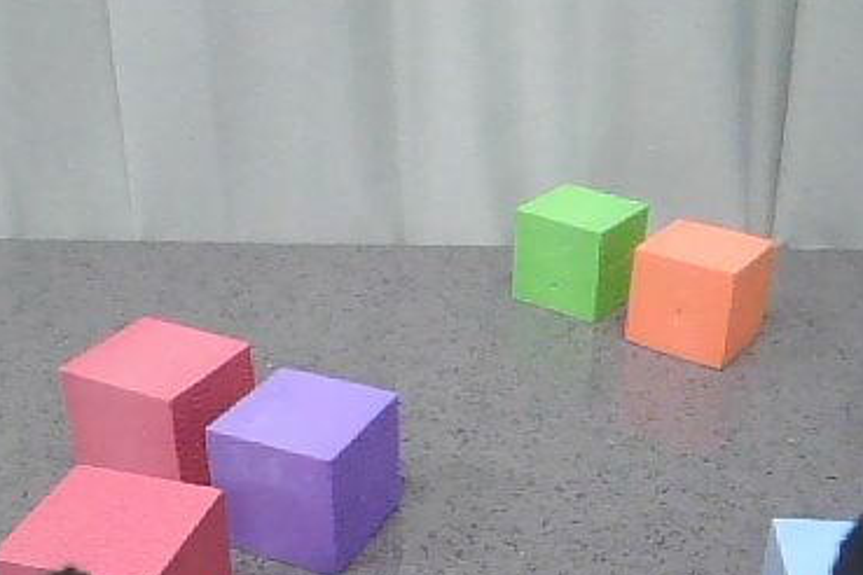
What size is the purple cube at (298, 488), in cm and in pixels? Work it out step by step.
Physical size ≈ 8.1 cm
Opposite edges: (283, 559), (323, 376)
Apparent size = √((323 - 283)² + (559 - 376)²) = 187 px
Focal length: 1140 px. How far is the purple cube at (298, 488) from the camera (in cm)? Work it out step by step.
Depth = focal length · physical size / apparent size = 1140 · 8.1 / 187 = 49.4 cm
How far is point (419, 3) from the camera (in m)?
0.718
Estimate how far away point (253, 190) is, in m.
0.772
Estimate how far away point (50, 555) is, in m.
0.397
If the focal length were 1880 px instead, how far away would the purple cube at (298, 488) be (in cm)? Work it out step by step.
Depth = focal length · physical size / apparent size = 1880 · 8.1 / 187 = 81.4 cm
